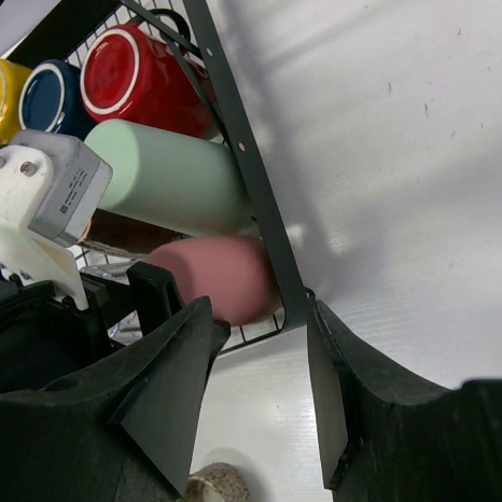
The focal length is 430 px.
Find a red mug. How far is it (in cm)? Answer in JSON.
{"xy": [133, 81], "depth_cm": 33.0}
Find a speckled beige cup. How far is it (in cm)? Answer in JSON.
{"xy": [217, 489], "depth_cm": 37.2}
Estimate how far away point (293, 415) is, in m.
0.379
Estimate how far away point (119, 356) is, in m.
0.094
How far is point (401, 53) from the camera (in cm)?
34.2
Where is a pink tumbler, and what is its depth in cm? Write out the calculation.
Pixel: (224, 268)
Edge pixels: (203, 239), (223, 319)
Size in the image = √((223 − 203)² + (319 − 239)²) = 82 px
Real size ≈ 5.7 cm
Distance from the camera = focal length × real size / size in the image = 430 × 5.7 / 82 = 29.9 cm
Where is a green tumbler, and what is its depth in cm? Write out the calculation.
Pixel: (176, 182)
Edge pixels: (157, 224), (179, 135)
Size in the image = √((179 − 157)² + (224 − 135)²) = 92 px
Real size ≈ 6.6 cm
Distance from the camera = focal length × real size / size in the image = 430 × 6.6 / 92 = 30.8 cm
